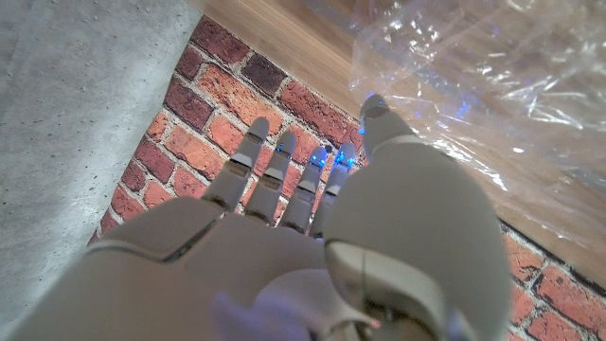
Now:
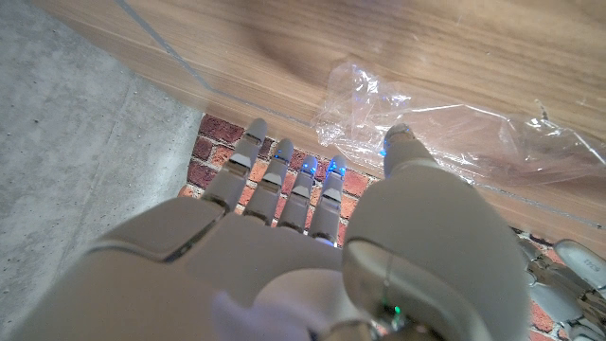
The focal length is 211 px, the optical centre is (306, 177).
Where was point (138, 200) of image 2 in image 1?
[100, 113]
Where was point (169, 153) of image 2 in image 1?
[150, 62]
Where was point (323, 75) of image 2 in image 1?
out of view
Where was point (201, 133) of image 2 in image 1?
[191, 40]
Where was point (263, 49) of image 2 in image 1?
out of view
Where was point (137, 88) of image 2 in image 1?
out of view
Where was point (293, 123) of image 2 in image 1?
[314, 26]
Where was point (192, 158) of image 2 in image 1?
[174, 74]
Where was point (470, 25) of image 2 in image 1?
out of view
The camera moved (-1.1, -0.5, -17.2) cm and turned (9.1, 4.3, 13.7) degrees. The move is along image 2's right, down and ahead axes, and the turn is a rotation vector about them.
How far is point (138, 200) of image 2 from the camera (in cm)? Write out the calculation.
Match in image 1: (100, 113)
Lens distortion: small
Corrected for the turn = (100, 113) rotated by (-9.1, -4.3, -13.7) degrees = (65, 199)
Disparity in x = 65 - 138 = -73 px
Pixels from centre = 65 - 306 = -241 px
Depth = (focal length * move right - pixels from centre * move ahead) / disparity = (211 * (-1.1) - (-241) * (-17.2)) / (-73) = (-232.1 - 4145.2) / (-73) = -4377.3 / (-73) = 60.0 cm
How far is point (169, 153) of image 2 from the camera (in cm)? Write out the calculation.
Match in image 1: (150, 62)
Lens distortion: small, but non-square pixels can throw off triangulation
Depth ≈ 65.6 cm
